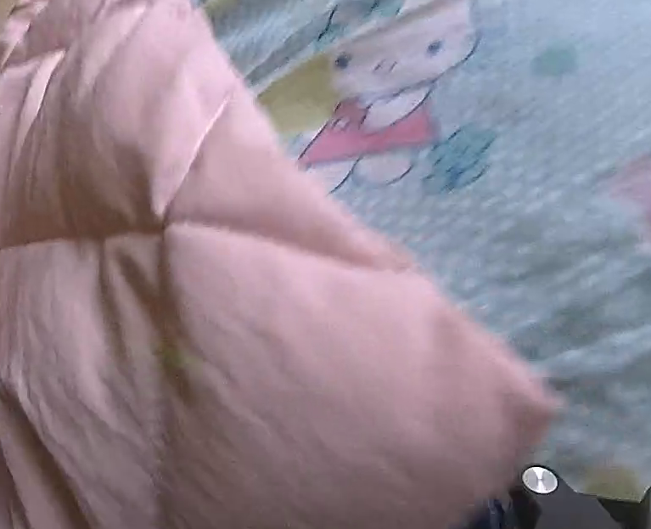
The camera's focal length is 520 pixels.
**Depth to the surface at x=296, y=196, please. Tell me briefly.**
It's roughly 0.076 meters from the lens.

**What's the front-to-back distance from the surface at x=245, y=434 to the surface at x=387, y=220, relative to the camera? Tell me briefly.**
0.107 meters behind.

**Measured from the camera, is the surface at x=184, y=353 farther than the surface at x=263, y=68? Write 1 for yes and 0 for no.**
0

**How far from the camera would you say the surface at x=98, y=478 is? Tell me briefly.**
The surface at x=98, y=478 sits about 0.068 meters away.

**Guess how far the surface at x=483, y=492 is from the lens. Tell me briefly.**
0.062 meters.

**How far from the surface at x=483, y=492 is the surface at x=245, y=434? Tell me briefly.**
Looks like 0.033 meters.

